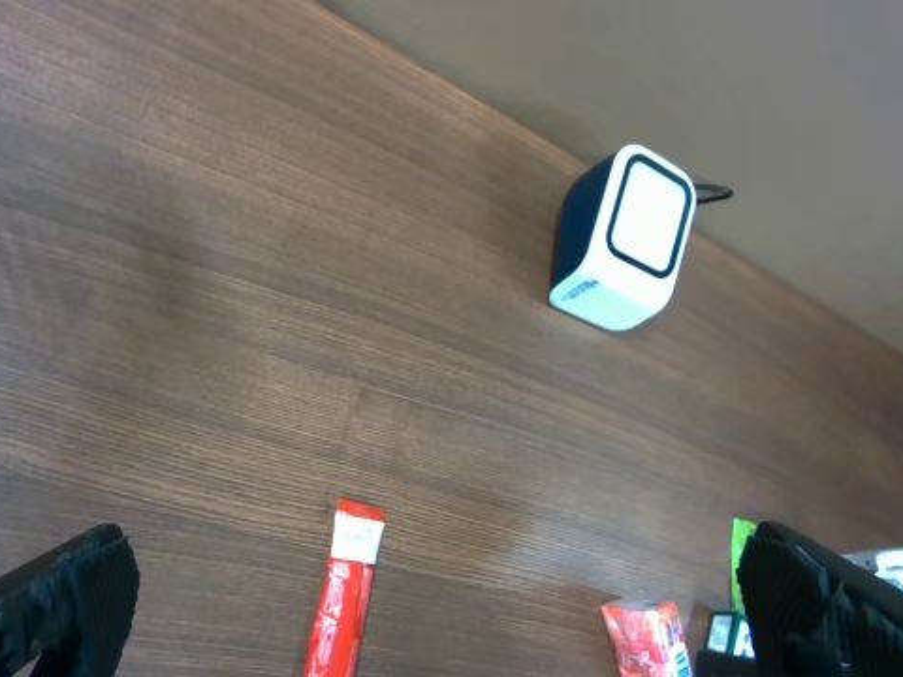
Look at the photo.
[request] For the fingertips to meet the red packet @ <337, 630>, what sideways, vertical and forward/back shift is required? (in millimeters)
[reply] left 58 millimetres, down 226 millimetres, forward 165 millimetres
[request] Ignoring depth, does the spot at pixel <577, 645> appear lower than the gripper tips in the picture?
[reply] yes
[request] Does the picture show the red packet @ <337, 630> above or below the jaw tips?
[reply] below
